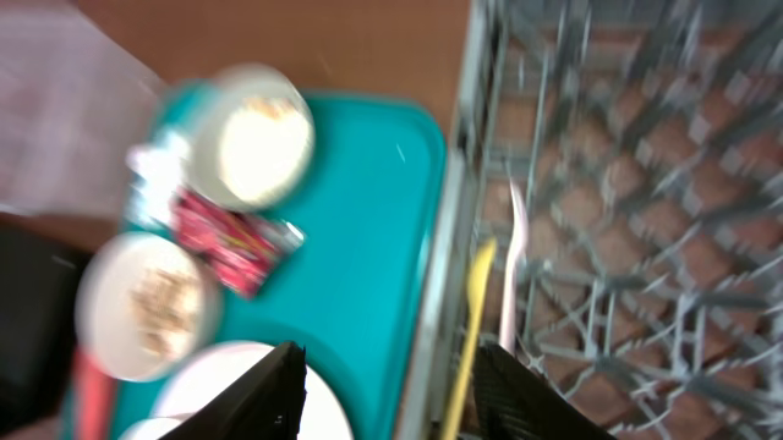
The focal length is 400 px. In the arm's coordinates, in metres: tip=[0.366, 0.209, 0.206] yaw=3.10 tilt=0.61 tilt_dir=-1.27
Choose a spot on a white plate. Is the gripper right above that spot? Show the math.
White plate: at (226, 359)
Spot straight below the gripper: (443, 313)
Offset right in the image ≈ -0.189 m
Offset up in the image ≈ -0.050 m
Image right, in the arm's axes = (cos(yaw), sin(yaw)) = (cos(3.10), sin(3.10)) = (-0.999, 0.042)
Image up, in the arm's axes = (-sin(yaw), cos(yaw)) = (-0.042, -0.999)
Move = offset right · image right + offset up · image up = -0.189 · (-0.999, 0.042) + (-0.050) · (-0.042, -0.999) = (0.191, 0.042) m
New position = tip + move = (0.366, 0.209) + (0.191, 0.042) = (0.557, 0.251) m
Length of the move = √(0.191² + 0.042²) = 0.196 m
Lined up (within 0.02 m)? 0.196 ≥ 0.02, so no
